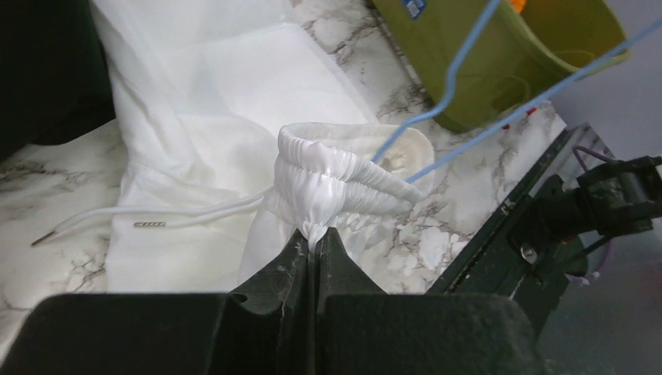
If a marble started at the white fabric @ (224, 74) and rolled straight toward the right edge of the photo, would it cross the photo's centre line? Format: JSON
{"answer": "yes"}
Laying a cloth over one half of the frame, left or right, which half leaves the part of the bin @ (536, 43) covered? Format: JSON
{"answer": "right"}
